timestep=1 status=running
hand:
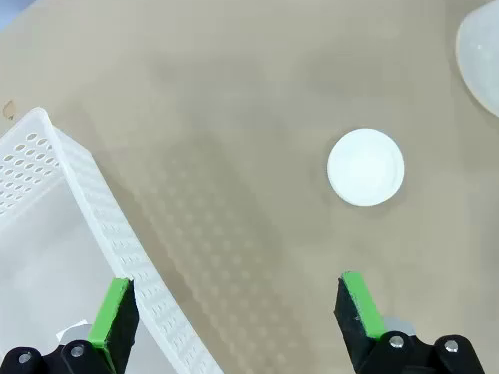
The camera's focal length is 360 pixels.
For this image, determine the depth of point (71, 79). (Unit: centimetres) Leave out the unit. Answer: 27.6
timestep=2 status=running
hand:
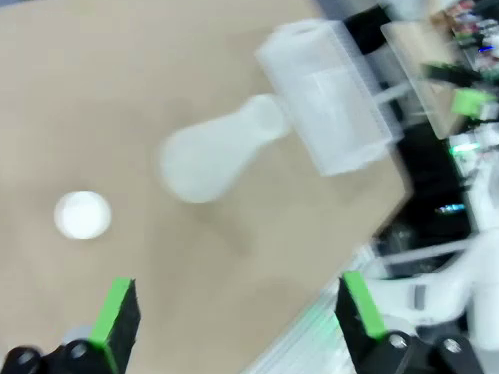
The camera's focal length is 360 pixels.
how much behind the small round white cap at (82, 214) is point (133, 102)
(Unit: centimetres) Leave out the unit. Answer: 8.7
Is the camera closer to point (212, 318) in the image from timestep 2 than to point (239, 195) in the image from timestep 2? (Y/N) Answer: Y.
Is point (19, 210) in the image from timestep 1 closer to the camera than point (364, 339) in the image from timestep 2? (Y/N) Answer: N.
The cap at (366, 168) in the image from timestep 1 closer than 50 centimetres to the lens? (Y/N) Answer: Y.
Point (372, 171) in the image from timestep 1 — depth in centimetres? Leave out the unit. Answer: 24.4
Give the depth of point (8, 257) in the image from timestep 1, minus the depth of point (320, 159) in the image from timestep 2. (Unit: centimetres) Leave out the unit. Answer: -38.4
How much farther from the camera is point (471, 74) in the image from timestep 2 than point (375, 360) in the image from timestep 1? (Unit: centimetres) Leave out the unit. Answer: 27.3
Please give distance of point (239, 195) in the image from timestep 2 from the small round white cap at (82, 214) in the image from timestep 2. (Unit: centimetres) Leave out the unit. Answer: 23.1
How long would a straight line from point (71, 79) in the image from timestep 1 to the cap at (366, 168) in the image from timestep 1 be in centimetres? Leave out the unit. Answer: 25.0
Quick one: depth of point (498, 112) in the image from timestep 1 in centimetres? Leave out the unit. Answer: 23.8
